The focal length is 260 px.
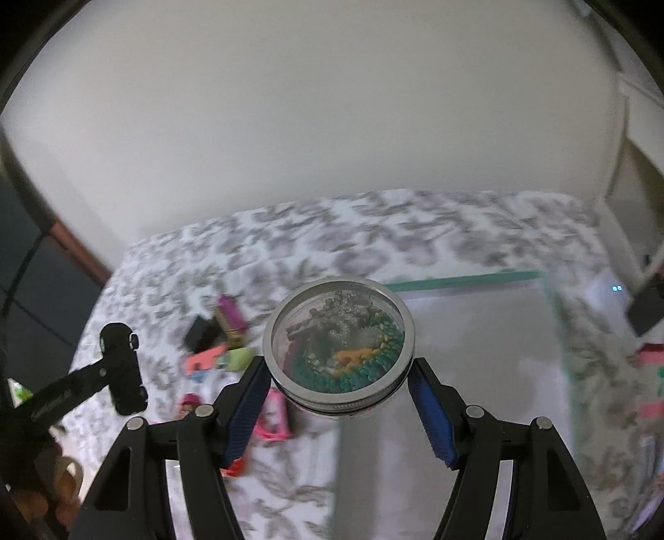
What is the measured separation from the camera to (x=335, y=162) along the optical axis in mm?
404

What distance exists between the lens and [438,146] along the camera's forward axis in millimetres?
335

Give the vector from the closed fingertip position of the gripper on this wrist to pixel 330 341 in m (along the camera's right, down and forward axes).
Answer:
(-0.003, -0.016, -0.026)

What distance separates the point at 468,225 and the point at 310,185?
0.291 metres

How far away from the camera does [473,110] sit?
0.880 feet

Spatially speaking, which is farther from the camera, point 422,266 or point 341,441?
point 422,266

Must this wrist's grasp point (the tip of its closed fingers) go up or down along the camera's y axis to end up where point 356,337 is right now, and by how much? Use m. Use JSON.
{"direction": "up", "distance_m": 0.018}

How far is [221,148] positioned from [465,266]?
481 mm

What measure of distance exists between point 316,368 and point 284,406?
180mm

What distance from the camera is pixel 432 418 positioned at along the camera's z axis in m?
0.079

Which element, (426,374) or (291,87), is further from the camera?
(291,87)

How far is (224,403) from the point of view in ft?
0.249

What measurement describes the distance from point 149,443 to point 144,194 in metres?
0.769

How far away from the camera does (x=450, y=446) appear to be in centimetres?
6.1

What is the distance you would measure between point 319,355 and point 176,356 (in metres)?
0.360

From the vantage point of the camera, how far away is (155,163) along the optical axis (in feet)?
1.478

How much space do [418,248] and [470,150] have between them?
0.654 feet

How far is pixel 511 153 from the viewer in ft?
0.981

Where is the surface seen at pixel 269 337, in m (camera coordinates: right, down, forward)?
(-0.029, 0.019, 0.105)

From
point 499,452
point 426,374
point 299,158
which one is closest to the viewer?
point 499,452

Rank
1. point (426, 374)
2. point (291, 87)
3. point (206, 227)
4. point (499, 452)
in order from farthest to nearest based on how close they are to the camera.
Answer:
point (206, 227), point (291, 87), point (426, 374), point (499, 452)

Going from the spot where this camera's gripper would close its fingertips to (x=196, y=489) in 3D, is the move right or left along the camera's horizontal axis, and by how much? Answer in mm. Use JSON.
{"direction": "left", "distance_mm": 34}

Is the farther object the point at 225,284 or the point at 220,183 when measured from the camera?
the point at 220,183

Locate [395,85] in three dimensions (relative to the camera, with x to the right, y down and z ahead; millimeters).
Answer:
(86, -301, 273)

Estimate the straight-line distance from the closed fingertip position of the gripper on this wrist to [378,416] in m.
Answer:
0.136

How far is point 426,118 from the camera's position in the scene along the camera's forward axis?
11.95 inches

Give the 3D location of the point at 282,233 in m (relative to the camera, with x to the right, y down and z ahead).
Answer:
(-0.093, -0.103, 0.426)
